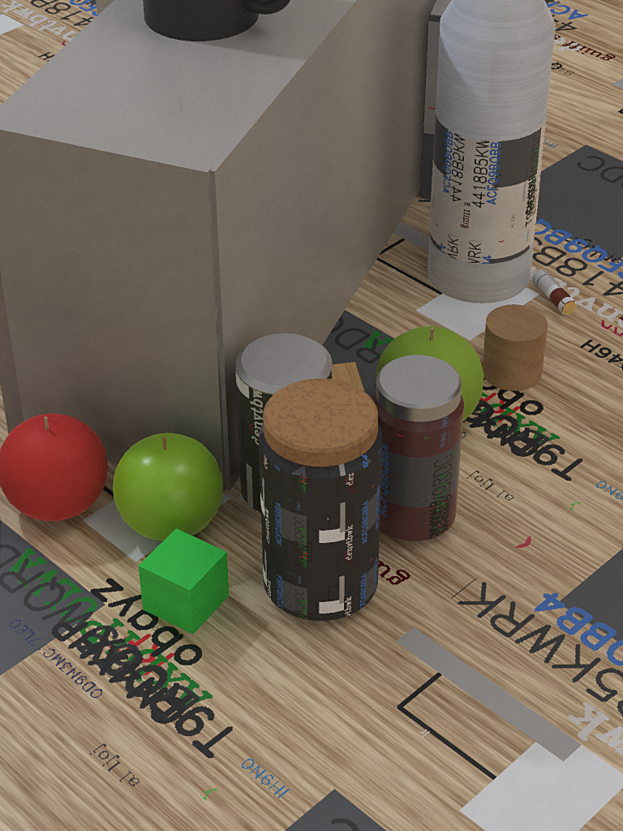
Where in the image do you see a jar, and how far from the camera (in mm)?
[320,498], 1000 mm

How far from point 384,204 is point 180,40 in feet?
0.990

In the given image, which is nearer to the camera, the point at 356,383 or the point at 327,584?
the point at 327,584

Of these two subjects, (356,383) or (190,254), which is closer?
(190,254)

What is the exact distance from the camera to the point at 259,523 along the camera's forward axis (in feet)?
3.776

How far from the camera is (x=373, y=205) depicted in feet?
4.448

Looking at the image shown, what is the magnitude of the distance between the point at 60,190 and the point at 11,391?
198 mm

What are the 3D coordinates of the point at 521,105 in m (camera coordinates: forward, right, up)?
(1.238, 0.161, 0.238)

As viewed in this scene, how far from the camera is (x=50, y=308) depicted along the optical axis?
1127 millimetres

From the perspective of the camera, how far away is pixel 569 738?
3.286 feet

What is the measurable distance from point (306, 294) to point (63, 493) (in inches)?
10.04

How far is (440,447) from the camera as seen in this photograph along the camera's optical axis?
1.077 meters

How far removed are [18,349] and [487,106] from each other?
40.0 cm

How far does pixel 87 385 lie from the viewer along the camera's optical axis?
116.1 cm

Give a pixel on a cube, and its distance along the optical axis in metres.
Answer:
(184, 580), 1.049 metres

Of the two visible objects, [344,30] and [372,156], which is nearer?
[344,30]

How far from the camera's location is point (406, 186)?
1441 millimetres

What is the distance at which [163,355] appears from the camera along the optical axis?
43.85 inches

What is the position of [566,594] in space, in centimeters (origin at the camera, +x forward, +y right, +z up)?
(109.6, 17.3, -12.1)
